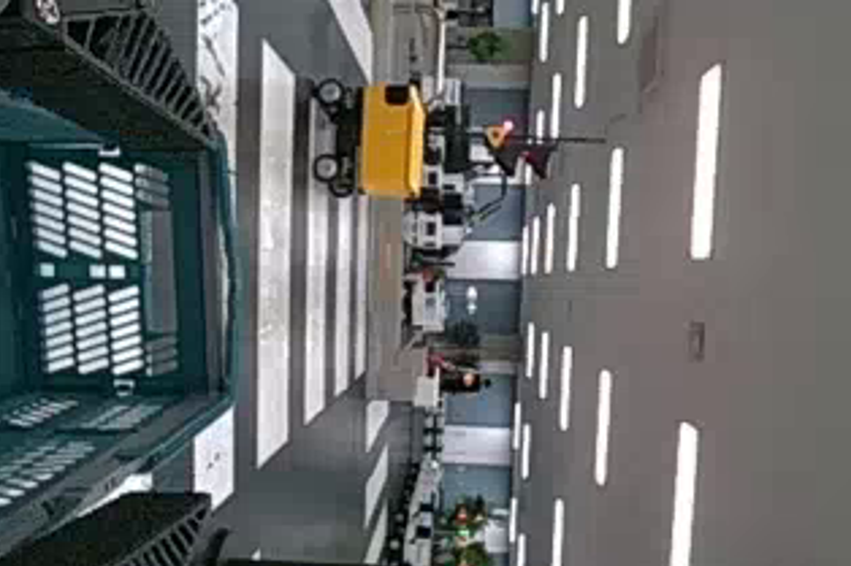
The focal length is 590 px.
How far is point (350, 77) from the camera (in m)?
5.105
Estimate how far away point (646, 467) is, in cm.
493.6
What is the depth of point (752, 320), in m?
3.278
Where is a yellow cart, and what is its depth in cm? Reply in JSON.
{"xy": [391, 139], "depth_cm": 404.7}
